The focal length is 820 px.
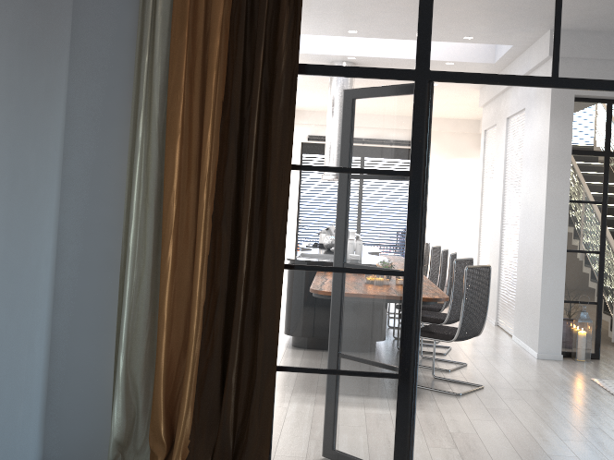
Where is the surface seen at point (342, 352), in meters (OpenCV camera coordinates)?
(0.18, 0.63, 4.24)

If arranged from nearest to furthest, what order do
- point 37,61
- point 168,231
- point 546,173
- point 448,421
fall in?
point 37,61 → point 168,231 → point 448,421 → point 546,173

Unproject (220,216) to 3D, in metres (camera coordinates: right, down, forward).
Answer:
(-0.41, -0.07, 3.92)

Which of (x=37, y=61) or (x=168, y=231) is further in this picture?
(x=168, y=231)

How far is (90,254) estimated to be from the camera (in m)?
4.06

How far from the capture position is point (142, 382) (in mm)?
3987

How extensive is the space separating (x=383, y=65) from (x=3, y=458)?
8.41 ft

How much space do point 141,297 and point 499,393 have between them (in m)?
3.69

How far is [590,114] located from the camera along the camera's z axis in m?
8.43

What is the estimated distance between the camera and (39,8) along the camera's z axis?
3.61 meters

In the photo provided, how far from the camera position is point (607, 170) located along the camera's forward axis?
8427 millimetres

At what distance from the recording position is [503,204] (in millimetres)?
10614

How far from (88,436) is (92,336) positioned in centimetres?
49

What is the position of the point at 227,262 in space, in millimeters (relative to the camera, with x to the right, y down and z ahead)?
(-375, 154, 3915)

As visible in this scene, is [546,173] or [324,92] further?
[546,173]

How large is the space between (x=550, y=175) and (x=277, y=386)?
4.99m

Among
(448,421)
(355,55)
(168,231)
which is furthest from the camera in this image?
(448,421)

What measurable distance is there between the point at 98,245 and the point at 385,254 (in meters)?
1.43

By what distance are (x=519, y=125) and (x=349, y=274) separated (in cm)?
631

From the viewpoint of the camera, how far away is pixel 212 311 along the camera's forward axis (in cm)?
394

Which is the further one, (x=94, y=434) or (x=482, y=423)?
(x=482, y=423)

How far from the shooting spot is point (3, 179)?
338 centimetres

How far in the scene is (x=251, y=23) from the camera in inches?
155
